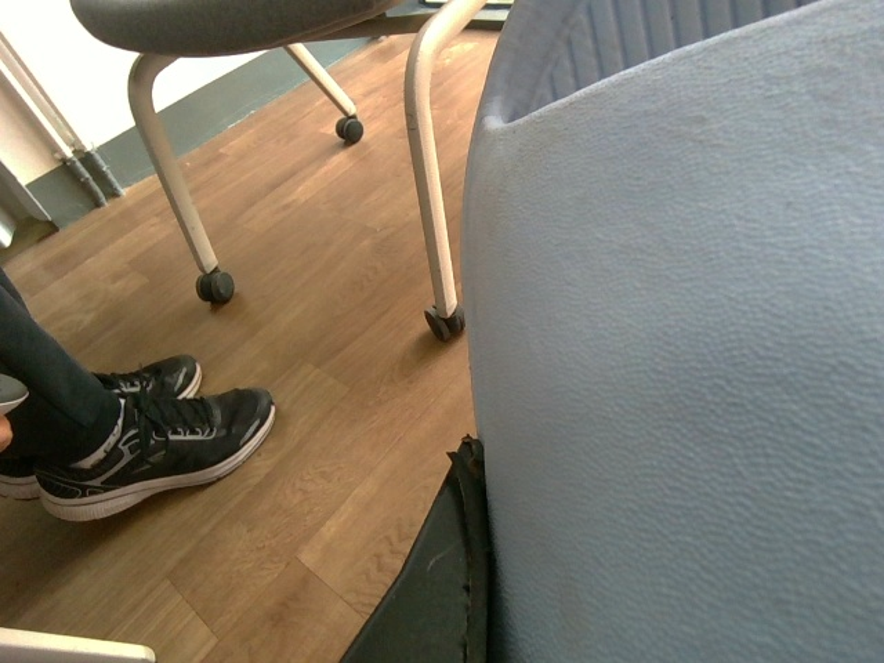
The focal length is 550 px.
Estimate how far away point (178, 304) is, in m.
0.946
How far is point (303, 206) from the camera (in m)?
1.074
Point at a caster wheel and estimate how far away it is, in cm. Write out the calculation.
Position in the image: (216, 286)
Opposite edges: (215, 268), (215, 303)
Apparent span = 303 - 268 = 35 px
Physical span: about 5.8 cm
Depth = focal length * physical span / apparent span = 550 * 5.8 / 35 = 91.1 cm
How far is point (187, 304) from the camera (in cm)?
94.1
